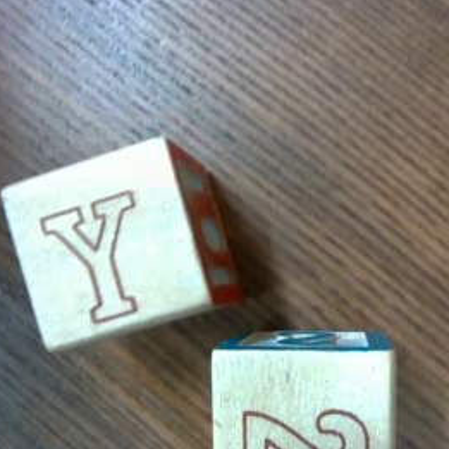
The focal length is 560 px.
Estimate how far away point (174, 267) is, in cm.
9.1
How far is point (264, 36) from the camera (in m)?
0.118
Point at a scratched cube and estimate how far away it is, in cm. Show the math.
Location: (301, 381)
Endpoints: (214, 432), (394, 432)
Size in the image = 394 - 214 = 180 px
Physical size ≈ 2.9 cm
Distance = focal length * physical size / size in the image = 560 * 2.9 / 180 = 9.0 cm
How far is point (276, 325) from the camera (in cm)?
12.1
